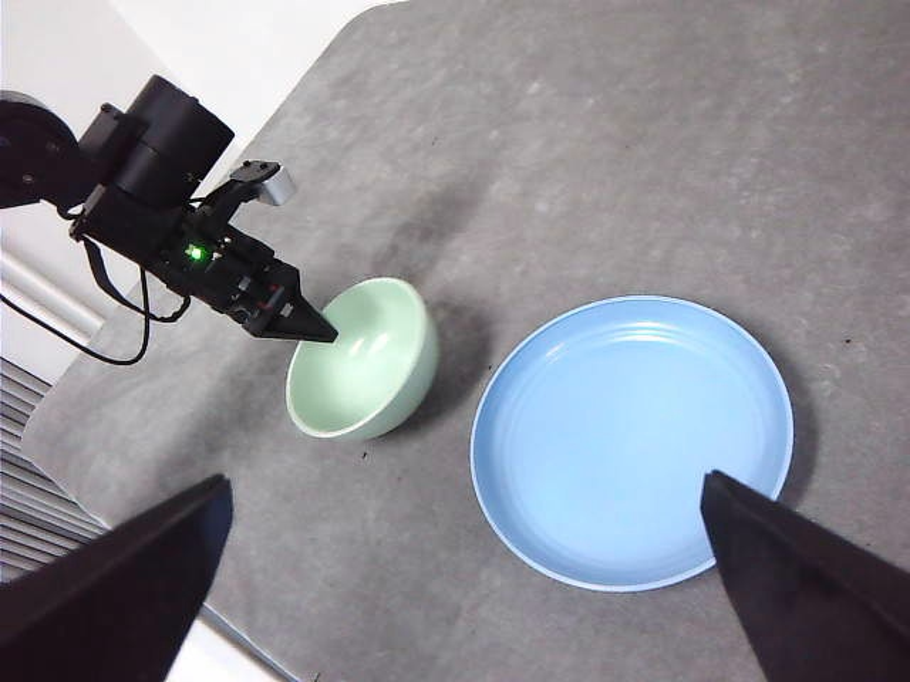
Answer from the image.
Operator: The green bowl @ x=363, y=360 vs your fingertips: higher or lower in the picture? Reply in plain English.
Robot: In the picture, the green bowl @ x=363, y=360 appears higher than the fingertips.
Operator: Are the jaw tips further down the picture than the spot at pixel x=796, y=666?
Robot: No.
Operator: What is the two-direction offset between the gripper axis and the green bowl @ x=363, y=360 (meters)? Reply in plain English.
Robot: You'd move 0.085 meters to the left and 0.136 meters down.
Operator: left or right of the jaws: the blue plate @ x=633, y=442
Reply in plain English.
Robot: It's right for the blue plate.
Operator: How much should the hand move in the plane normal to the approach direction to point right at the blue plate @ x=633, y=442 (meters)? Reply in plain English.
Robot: The alignment correction needed for the blue plate @ x=633, y=442 in the gripper frame is 0.106 meters to the right and 0.138 meters down.
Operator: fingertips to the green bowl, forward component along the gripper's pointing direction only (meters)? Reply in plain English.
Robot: 0.384 meters.
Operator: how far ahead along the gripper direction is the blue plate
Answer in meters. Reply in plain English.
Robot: About 0.254 meters, forward only.
